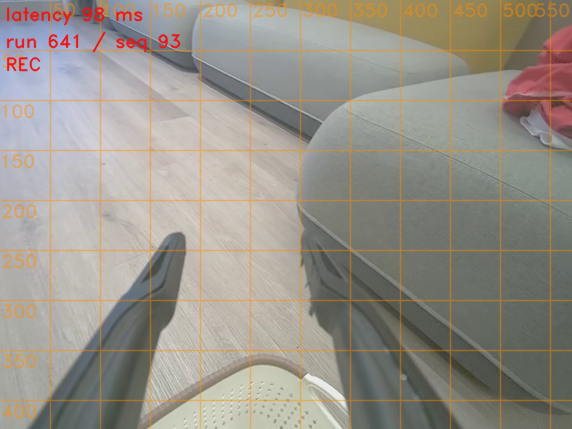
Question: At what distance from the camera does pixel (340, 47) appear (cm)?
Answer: 99 cm.

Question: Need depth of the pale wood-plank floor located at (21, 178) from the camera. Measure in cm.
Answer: 71 cm.

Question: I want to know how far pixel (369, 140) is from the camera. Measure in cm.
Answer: 51 cm.

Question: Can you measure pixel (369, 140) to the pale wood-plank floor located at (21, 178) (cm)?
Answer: 90 cm.

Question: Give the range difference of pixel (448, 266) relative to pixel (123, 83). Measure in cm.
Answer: -90 cm.

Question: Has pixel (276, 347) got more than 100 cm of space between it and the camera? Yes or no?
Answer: No.

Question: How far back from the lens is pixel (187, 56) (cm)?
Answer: 158 cm.

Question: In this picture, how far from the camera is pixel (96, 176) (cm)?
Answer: 79 cm.

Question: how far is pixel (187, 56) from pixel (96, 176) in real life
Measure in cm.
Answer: 113 cm.

